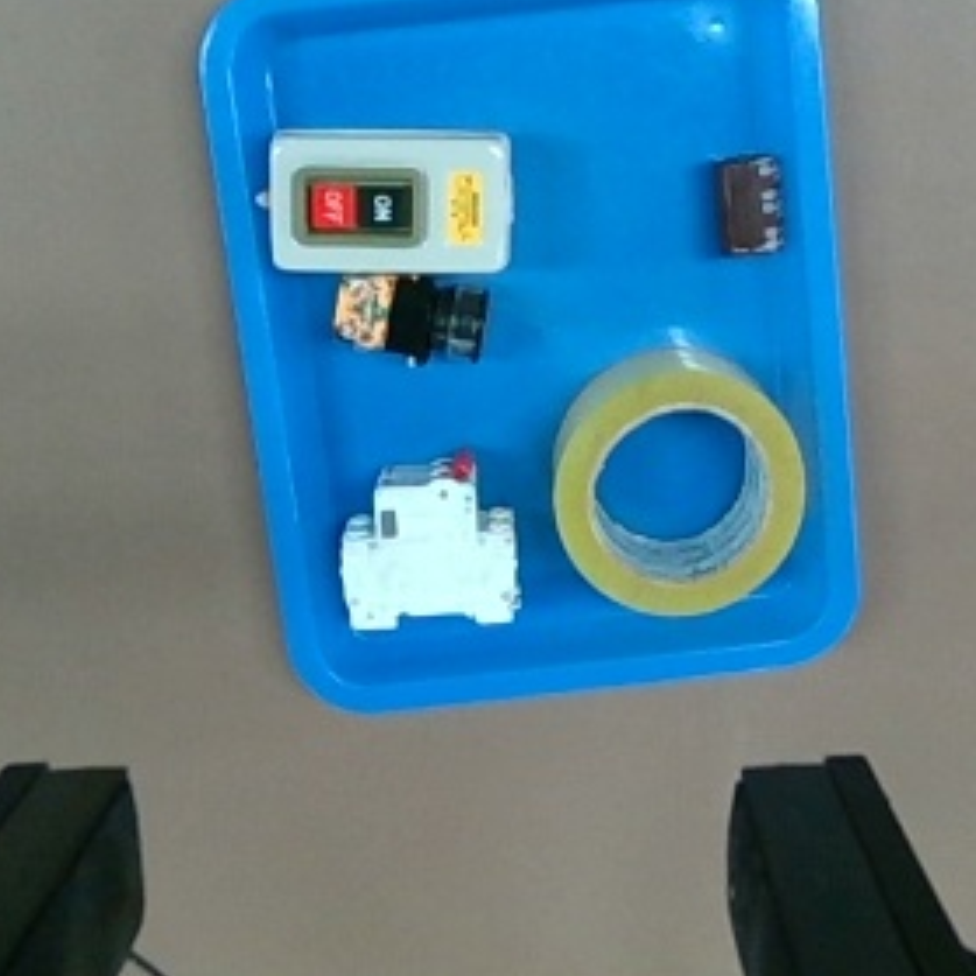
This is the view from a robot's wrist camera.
Which object is physically narrower, the tape at (701, 571) or the blue tray at (631, 61)?
tape
Imagine sliding the blue tray at (631, 61) to where the tape at (701, 571) is: how far left/right, up/down and forward/back does it go, by the camera's axes? In inches, please. Count right and up and forward as positive.
(+1.3, -9.0, +0.2)
